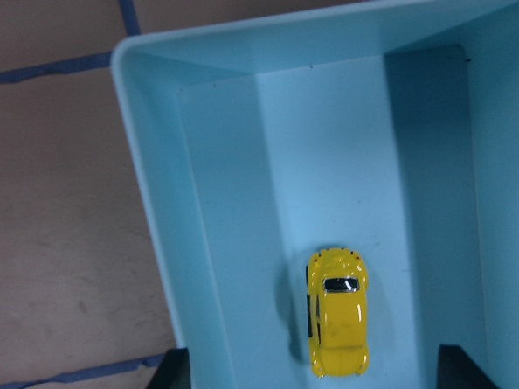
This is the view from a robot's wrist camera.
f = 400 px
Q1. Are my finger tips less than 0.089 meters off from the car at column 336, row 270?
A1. no

